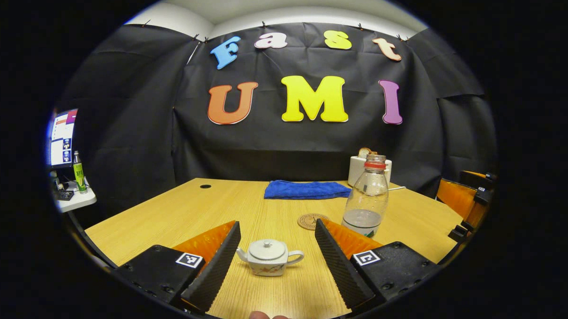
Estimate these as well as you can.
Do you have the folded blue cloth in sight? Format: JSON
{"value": true}
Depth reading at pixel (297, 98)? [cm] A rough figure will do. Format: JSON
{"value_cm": 74}
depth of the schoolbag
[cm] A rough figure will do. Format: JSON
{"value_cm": null}
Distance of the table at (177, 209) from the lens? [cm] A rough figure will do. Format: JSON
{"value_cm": 36}
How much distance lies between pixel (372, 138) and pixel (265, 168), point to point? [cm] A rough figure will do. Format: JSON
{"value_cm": 60}
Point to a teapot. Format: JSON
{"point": [270, 256]}
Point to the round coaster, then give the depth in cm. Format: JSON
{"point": [310, 221], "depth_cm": 35}
